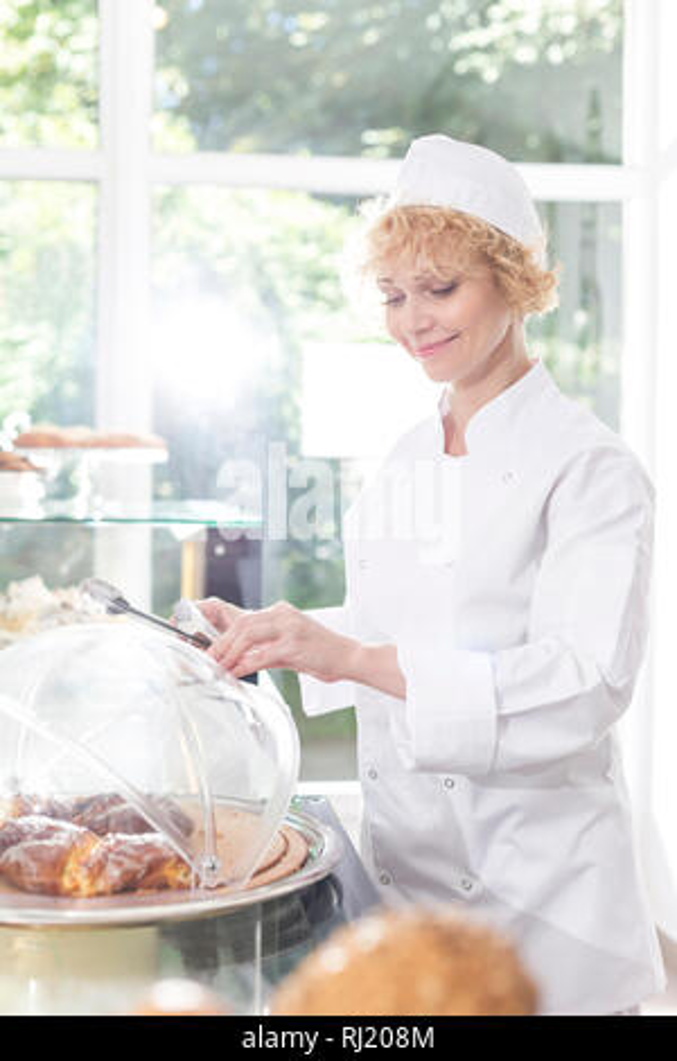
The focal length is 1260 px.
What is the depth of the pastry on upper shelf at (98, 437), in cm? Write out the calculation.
Edge pixels: (15, 439), (161, 439)
True span: about 30.3 cm
Apparent span = 161 - 15 = 146 px
Depth = focal length * true span / apparent span = 1260 * 30.3 / 146 = 261.5 cm
